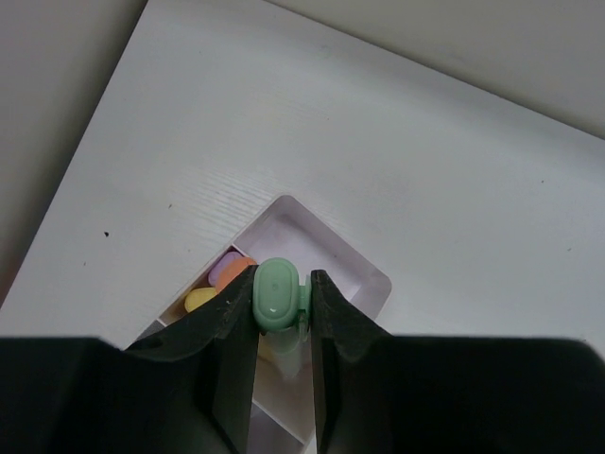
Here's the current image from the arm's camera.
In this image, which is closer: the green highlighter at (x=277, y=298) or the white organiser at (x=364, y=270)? The green highlighter
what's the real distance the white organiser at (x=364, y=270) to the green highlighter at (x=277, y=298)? 181mm
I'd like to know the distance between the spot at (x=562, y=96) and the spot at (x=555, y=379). 362mm
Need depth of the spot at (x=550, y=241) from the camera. 315mm
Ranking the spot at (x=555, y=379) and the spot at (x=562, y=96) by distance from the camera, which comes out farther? The spot at (x=562, y=96)
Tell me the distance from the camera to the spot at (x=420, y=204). 311mm
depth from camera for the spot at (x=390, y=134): 316mm
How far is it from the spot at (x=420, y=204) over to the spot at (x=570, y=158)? 147mm
